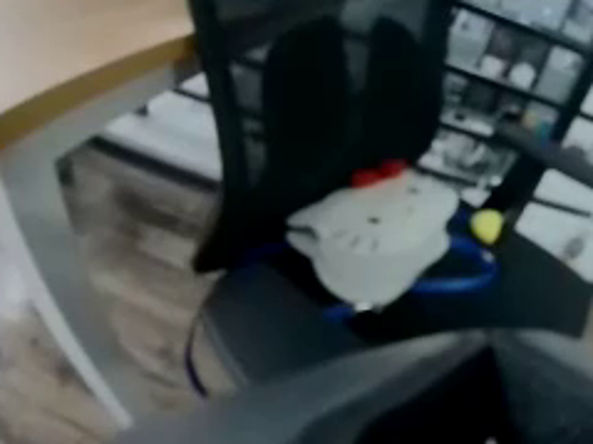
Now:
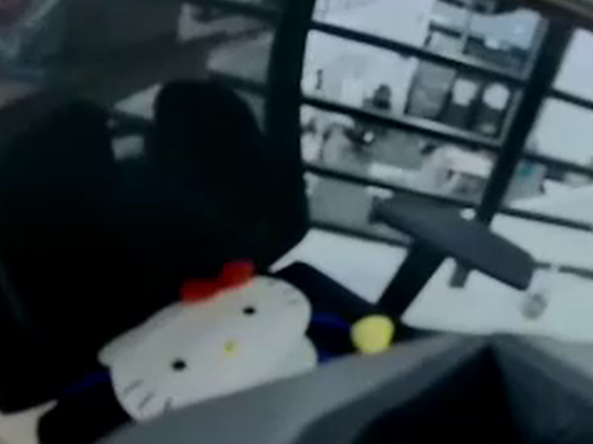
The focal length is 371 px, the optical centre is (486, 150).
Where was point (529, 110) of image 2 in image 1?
[588, 76]
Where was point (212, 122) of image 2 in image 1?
[398, 52]
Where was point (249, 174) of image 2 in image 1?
[410, 95]
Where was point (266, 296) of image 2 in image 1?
[422, 183]
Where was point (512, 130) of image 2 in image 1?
[573, 91]
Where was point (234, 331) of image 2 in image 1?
[410, 202]
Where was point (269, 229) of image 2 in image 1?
[412, 141]
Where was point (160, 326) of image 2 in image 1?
[339, 201]
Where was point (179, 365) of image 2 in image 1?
[374, 221]
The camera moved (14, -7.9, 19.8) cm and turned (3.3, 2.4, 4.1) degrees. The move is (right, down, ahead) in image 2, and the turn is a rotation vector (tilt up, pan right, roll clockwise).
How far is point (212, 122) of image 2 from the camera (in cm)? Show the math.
Match in image 1: (398, 52)
Lens distortion: too large to triangulate
Depth by eye ≈ 36.9 cm
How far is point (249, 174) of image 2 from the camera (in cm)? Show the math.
Match in image 1: (410, 95)
Lens distortion: too large to triangulate
Depth by eye ≈ 43.0 cm
